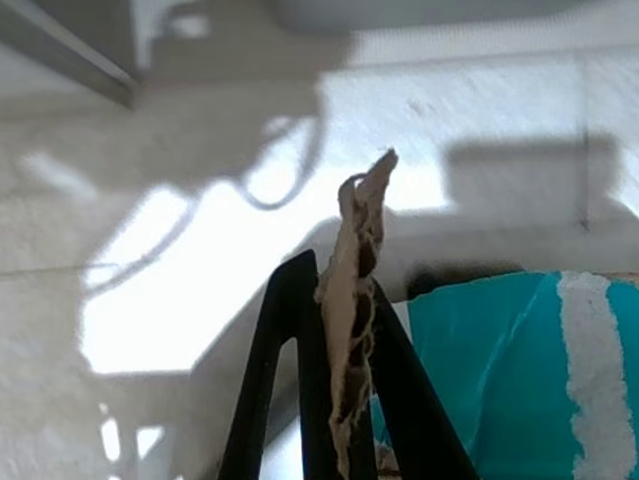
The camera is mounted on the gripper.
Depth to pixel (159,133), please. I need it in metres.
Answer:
0.63 metres
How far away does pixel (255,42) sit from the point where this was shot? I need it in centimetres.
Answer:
61 centimetres
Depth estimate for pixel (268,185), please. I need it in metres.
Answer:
0.64 metres
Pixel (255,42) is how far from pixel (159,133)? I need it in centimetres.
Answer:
11 centimetres
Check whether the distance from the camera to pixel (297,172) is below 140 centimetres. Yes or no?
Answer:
yes
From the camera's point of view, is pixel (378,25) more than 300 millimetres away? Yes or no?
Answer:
yes
